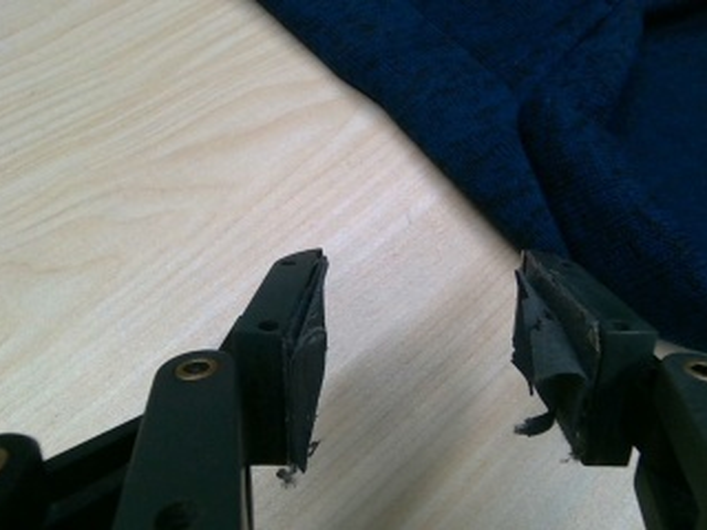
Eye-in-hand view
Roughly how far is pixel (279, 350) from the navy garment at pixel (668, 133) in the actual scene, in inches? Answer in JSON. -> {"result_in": 6.4}
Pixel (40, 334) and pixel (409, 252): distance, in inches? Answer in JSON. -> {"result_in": 4.1}
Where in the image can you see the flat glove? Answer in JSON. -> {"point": null}
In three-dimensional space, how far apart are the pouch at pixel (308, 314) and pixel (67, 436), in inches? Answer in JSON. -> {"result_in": null}
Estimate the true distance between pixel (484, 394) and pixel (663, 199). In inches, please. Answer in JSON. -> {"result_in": 3.5}
